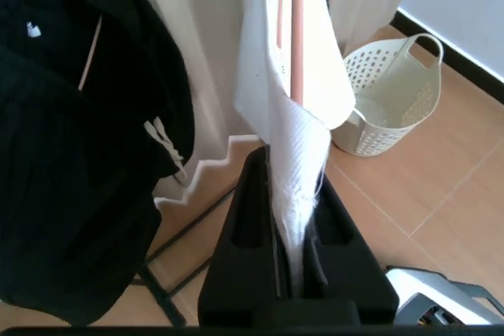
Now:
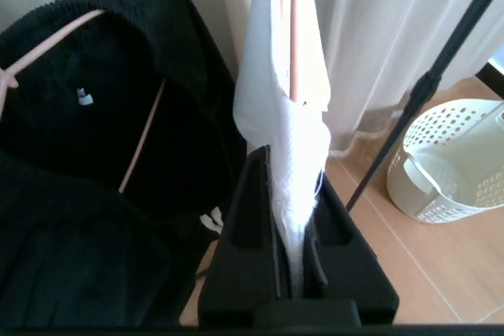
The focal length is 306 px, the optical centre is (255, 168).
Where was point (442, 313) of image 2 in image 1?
[387, 228]
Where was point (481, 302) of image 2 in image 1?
[416, 213]
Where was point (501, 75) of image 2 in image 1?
[406, 18]
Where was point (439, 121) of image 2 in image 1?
[361, 65]
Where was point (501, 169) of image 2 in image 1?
[416, 98]
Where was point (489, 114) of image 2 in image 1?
[399, 52]
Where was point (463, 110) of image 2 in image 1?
[378, 52]
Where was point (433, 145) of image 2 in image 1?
[361, 90]
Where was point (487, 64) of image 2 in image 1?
[396, 12]
